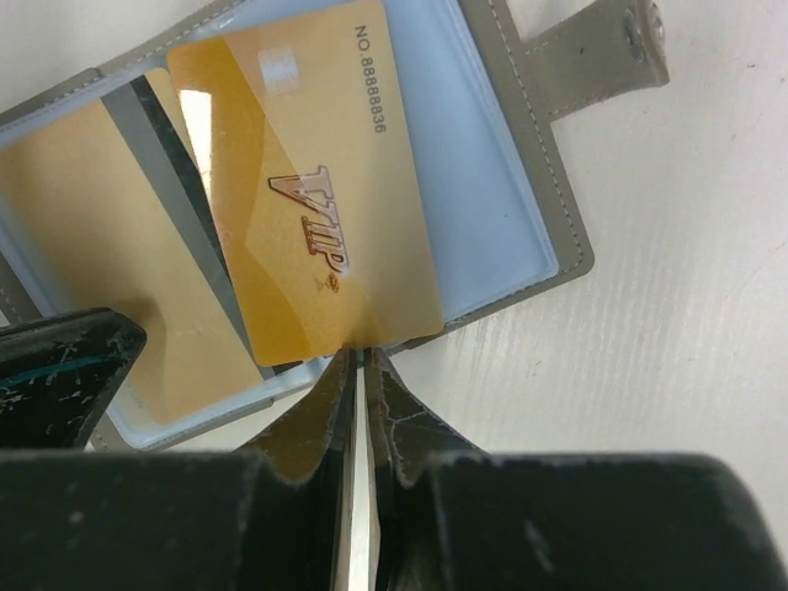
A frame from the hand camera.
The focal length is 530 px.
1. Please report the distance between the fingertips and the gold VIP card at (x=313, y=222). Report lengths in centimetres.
Around 4.0 centimeters.
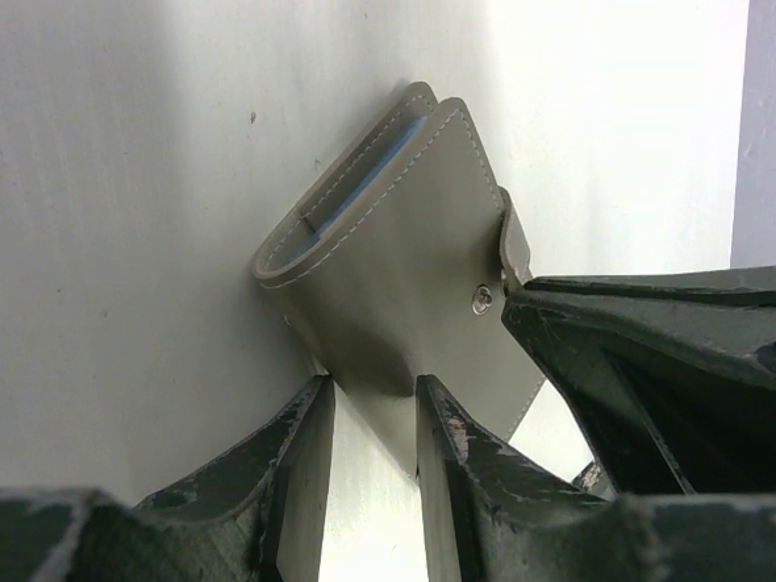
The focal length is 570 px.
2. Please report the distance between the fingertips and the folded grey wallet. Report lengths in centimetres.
Around 3.1 centimeters.
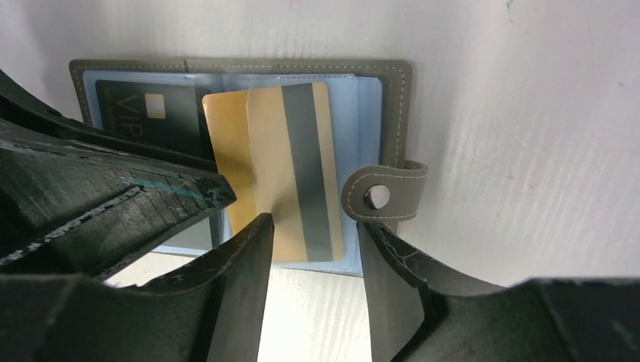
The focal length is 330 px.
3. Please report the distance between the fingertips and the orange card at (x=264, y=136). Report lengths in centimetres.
Around 4.3 centimeters.
